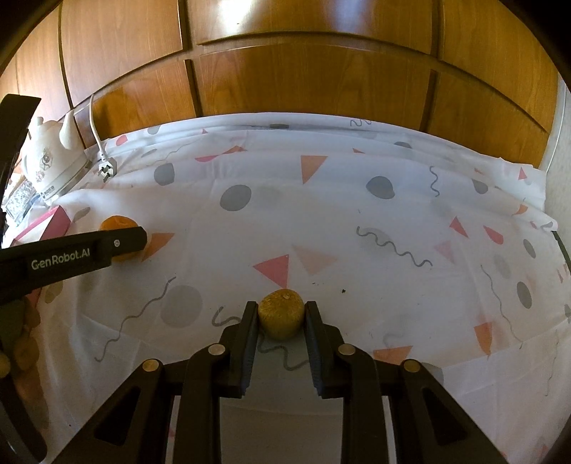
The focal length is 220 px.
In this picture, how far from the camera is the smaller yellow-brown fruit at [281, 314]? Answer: About 10.5 cm
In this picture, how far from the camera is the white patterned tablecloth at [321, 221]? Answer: About 17.0 cm
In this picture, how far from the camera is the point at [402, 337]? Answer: About 10.8 cm
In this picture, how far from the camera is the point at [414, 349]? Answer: About 10.2 cm
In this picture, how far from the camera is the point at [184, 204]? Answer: About 19.1 cm
